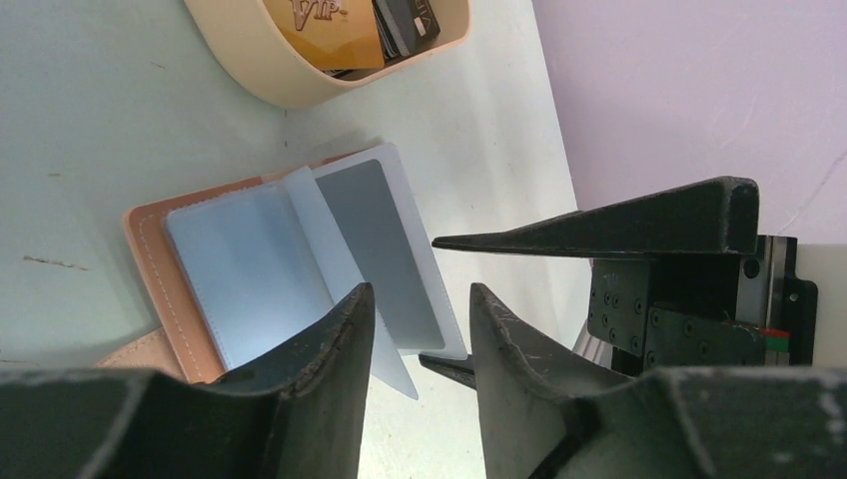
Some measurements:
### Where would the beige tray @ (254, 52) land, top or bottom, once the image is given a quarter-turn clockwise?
top

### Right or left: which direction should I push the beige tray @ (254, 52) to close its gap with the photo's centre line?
right

